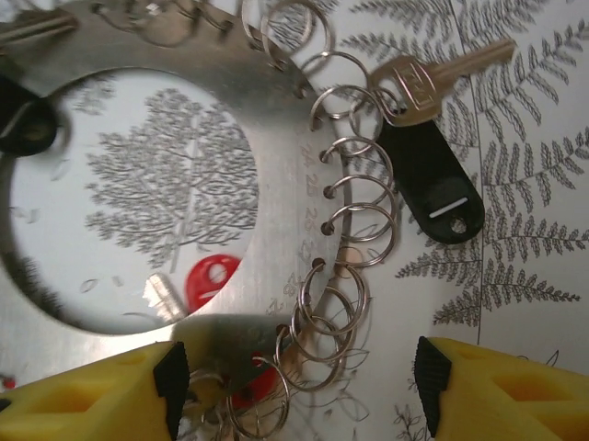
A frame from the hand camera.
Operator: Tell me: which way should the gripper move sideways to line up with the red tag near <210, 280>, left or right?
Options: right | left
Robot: left
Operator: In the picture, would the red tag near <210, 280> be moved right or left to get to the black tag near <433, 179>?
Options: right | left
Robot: right
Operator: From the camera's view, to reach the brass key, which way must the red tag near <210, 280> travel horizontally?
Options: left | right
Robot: right
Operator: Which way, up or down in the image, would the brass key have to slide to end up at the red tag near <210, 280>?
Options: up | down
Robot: down
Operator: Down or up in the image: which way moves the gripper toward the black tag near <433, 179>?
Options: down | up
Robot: up
